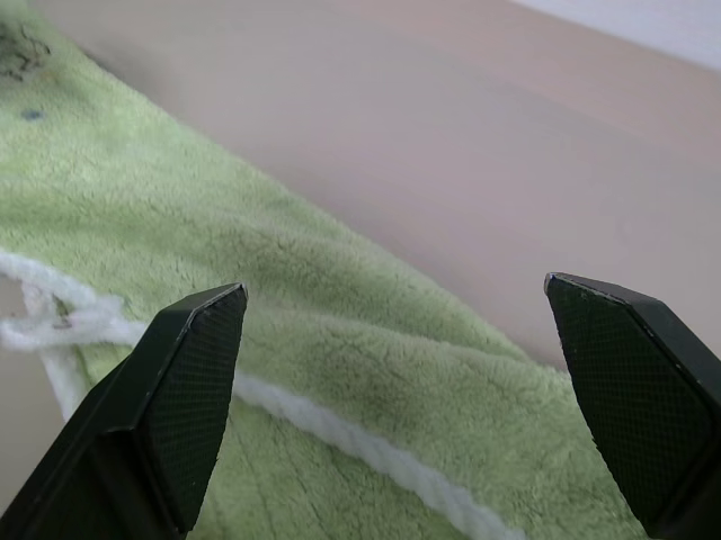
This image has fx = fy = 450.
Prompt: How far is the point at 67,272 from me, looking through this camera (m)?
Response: 0.170m

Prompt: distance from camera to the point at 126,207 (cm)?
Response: 18.9cm

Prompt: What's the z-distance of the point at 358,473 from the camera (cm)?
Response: 12.8cm

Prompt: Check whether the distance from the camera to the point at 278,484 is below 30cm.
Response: yep

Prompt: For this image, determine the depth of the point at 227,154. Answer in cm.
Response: 22.5cm

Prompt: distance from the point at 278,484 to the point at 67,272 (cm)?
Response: 11.6cm

